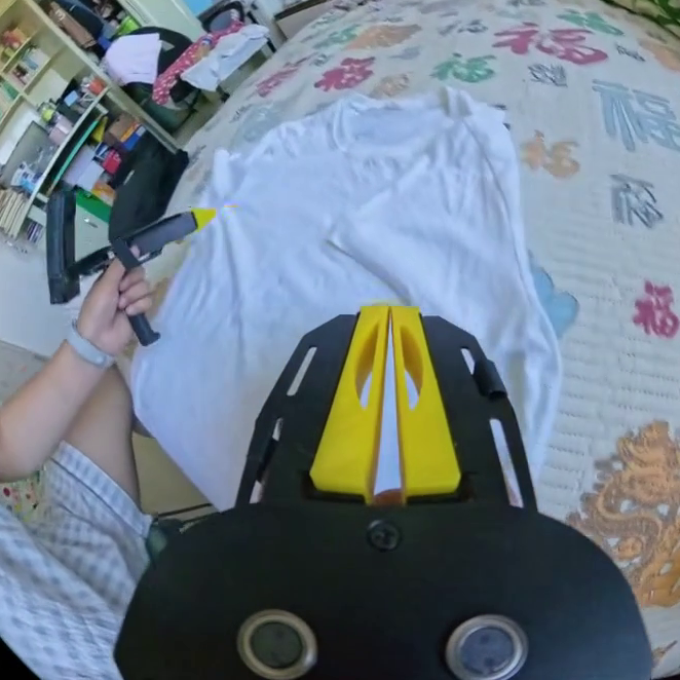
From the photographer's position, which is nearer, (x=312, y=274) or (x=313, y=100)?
(x=312, y=274)

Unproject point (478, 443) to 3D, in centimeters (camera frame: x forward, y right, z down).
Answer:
(6.3, 3.3, 2.6)

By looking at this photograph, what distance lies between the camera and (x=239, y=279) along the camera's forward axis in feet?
1.05

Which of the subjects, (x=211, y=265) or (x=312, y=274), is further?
(x=211, y=265)

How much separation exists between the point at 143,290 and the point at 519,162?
43.1 cm

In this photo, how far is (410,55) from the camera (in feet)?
1.03

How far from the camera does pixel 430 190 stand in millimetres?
231

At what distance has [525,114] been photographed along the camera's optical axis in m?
0.20

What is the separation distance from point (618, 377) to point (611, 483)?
7.3 cm

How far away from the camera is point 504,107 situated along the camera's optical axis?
0.704 ft

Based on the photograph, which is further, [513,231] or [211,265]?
[211,265]

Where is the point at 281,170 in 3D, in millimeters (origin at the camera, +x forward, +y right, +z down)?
(347, -86, -226)

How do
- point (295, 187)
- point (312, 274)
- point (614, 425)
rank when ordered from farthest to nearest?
1. point (295, 187)
2. point (312, 274)
3. point (614, 425)

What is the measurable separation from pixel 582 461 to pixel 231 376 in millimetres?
312

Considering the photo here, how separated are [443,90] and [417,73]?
0.08 m

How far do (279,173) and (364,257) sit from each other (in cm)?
20.8

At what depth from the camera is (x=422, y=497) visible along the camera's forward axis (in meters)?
0.06

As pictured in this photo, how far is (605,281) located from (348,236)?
22.4 centimetres

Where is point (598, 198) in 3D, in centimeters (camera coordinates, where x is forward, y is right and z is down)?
(15.6, 21.2, -11.5)

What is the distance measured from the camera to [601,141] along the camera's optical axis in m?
0.16

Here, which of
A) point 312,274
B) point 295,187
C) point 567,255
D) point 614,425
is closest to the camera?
point 614,425

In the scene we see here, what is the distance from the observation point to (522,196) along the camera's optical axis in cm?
19.0

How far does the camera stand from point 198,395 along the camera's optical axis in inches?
12.23
